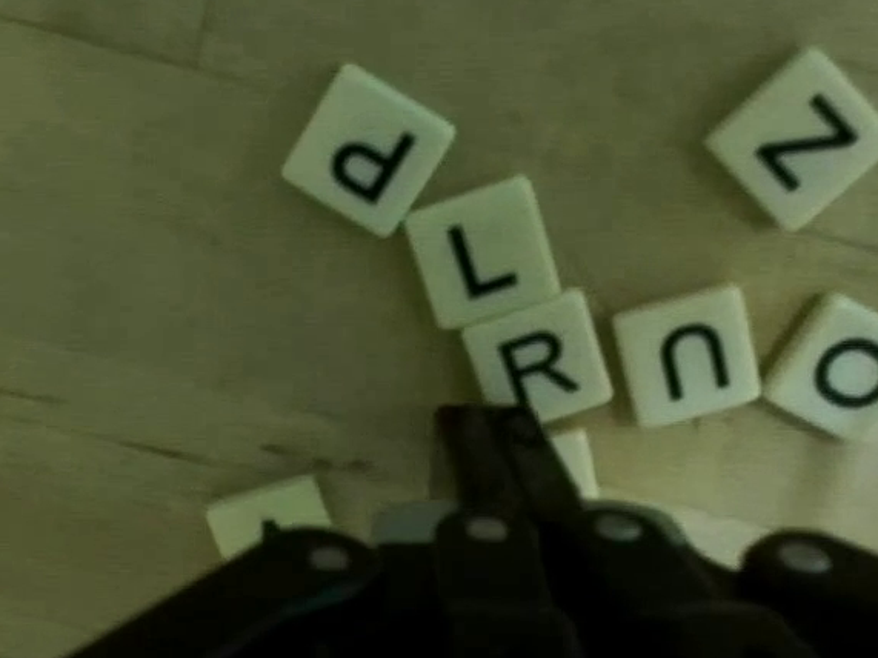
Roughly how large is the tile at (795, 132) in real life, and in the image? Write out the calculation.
True size ≈ 1.9 cm
Opposite edges: (758, 91), (846, 189)
Size in the image = √((846 - 758)² + (189 - 91)²) = 132 px
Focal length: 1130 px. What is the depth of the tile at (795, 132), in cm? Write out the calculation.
Depth = focal length · true size / size in the image = 1130 · 1.9 / 132 = 16.3 cm
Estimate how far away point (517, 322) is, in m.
0.17
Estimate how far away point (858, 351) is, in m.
0.17
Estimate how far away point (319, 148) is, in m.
0.16
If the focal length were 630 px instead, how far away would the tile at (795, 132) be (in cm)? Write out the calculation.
Depth = focal length · true size / size in the image = 630 · 1.9 / 132 = 9.1 cm
